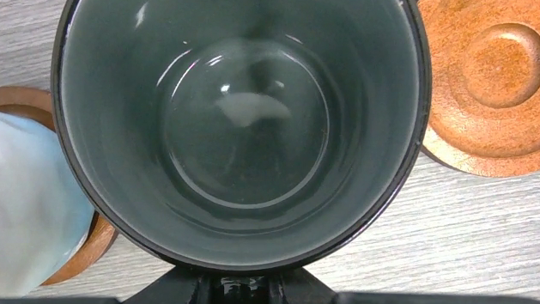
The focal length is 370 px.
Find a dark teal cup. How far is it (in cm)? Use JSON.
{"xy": [242, 95], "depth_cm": 14.6}
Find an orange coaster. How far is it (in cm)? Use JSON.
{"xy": [518, 39], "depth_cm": 18.0}
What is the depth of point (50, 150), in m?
0.160
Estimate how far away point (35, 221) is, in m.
0.136
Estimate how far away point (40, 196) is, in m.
0.141
